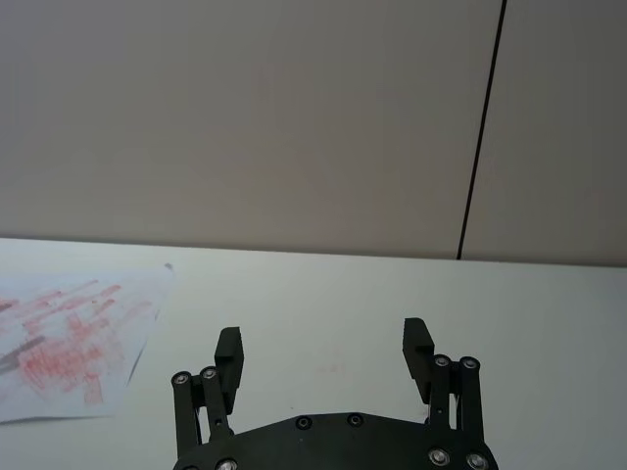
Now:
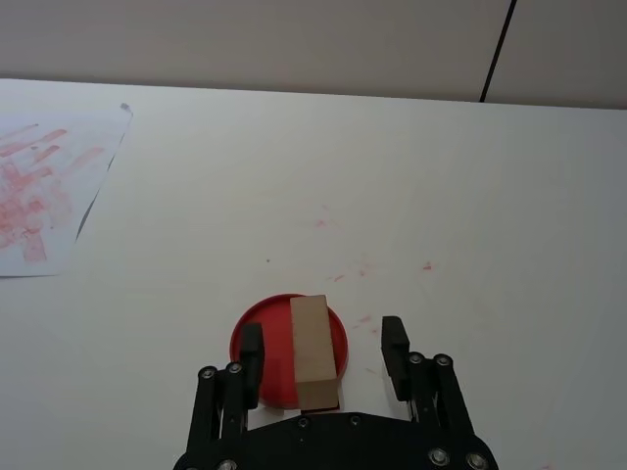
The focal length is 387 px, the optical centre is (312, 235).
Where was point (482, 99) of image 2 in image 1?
[458, 257]
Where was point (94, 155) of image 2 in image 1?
[143, 308]
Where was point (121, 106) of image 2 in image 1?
[166, 265]
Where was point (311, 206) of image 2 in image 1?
[323, 353]
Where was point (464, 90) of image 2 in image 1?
[443, 249]
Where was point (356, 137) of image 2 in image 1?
[358, 292]
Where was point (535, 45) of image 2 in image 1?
[493, 219]
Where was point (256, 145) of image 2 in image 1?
[276, 299]
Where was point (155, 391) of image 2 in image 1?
out of view
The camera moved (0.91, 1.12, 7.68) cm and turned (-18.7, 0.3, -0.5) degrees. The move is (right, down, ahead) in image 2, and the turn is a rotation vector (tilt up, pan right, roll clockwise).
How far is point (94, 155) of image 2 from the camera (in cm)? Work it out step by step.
Match in image 1: (143, 308)
Lens distortion: small
Without the rotation = (143, 308) rotated by (18.7, -0.3, 0.5) degrees = (142, 179)
Disparity in x = 142 - 94 = 48 px
Pixels from centre = 142 - 312 = -170 px
Depth = (focal length × move right - pixels from centre × move ahead) / disparity = (387 × 0.91 - (-170) × 7.68) / 48 = (352.17 - (-1305.6)) / 48 = 1657.77 / 48 = 34.5 cm
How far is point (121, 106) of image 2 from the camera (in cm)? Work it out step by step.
Match in image 1: (166, 265)
Lens distortion: small
Without the rotation = (166, 265) rotated by (18.7, -0.3, 0.5) degrees = (160, 135)
Disparity in x = 160 - 121 = 39 px
Pixels from centre = 160 - 312 = -152 px
Depth = (focal length × move right - pixels from centre × move ahead) / disparity = (387 × 0.91 - (-152) × 7.68) / 39 = (352.17 - (-1167.36)) / 39 = 1519.53 / 39 = 39.0 cm
